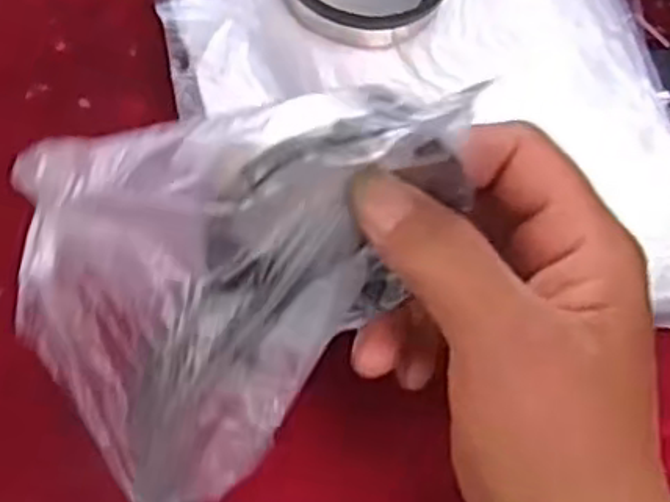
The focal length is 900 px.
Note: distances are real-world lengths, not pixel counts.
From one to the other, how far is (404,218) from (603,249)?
0.051m

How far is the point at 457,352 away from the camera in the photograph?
24.3 cm

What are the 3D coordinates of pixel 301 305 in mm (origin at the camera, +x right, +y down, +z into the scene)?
(-10, 14, 247)

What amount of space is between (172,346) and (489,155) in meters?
0.103

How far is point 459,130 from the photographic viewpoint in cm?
22.9

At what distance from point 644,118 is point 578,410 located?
16.6 centimetres

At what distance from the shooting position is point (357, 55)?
360mm

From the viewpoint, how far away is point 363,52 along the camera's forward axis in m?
0.361

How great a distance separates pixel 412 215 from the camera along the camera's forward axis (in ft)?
0.808

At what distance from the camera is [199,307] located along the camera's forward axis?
236 millimetres

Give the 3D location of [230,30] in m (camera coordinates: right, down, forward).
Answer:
(-0.041, -0.087, 0.342)

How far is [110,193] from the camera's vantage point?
21.8cm

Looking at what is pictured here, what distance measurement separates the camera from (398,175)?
247 mm

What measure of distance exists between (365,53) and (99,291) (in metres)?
0.177

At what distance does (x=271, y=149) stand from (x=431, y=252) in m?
0.056

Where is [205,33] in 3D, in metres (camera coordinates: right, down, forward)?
(-0.050, -0.085, 0.339)

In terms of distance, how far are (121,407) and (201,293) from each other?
0.035 meters

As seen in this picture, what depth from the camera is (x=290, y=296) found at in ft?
0.806
